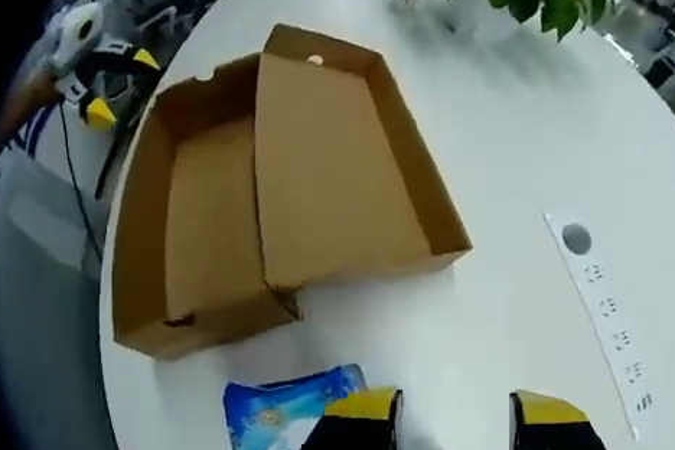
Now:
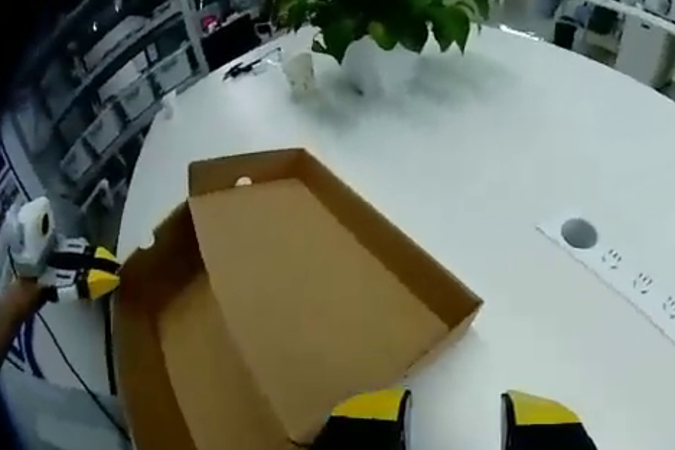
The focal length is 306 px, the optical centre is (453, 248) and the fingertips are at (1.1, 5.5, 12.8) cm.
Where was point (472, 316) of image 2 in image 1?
[457, 255]
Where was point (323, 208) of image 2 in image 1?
[375, 114]
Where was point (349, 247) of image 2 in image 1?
[383, 155]
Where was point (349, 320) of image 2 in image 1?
[357, 211]
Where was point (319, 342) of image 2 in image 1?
[326, 216]
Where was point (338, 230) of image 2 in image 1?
[380, 137]
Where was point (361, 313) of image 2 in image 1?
[369, 210]
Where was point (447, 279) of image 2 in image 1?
[452, 217]
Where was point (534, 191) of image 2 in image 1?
[558, 185]
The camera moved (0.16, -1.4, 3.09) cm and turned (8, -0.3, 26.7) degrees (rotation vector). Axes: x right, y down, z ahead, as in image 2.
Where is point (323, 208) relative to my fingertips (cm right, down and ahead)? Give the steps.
In image 1: (375, 114)
Lens distortion: too large to triangulate
Estimated depth ≈ 31.7 cm
Right of the camera ≈ -14.5 cm
Down from the camera ≈ -4.5 cm
Offset = (right, down, depth) - fingertips = (-14.5, -4.5, 31.7) - (1.1, 5.5, 12.8) = (-15.6, -10.0, 18.9) cm
Between the fingers? no
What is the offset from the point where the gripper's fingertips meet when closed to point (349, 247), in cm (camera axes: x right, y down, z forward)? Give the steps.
In image 1: (383, 155)
Lens distortion: too large to triangulate
Estimated depth ≈ 28.0 cm
Right of the camera ≈ -9.9 cm
Down from the camera ≈ -0.1 cm
Offset = (right, down, depth) - fingertips = (-9.9, -0.1, 28.0) - (1.1, 5.5, 12.8) = (-11.0, -5.6, 15.2) cm
Between the fingers? no
